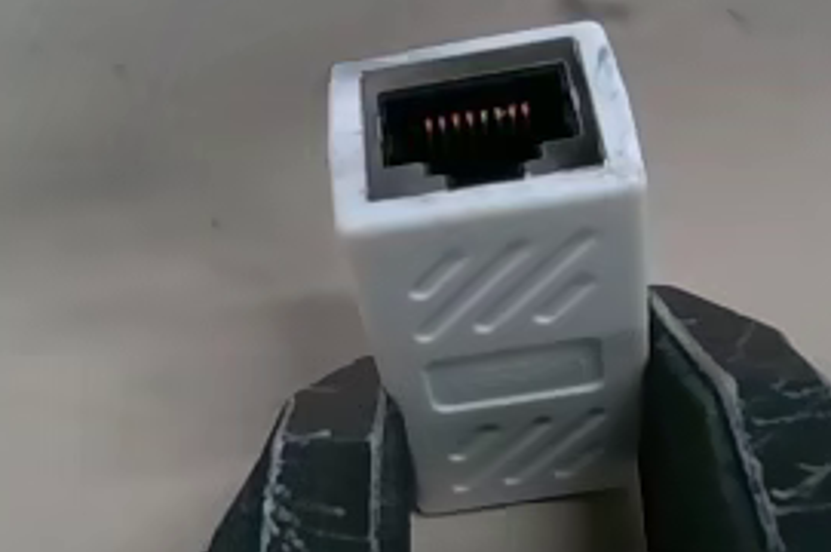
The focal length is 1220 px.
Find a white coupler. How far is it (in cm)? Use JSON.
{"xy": [498, 262], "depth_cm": 8.2}
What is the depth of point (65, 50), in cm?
13.9
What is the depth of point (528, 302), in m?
0.08
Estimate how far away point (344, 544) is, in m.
0.07
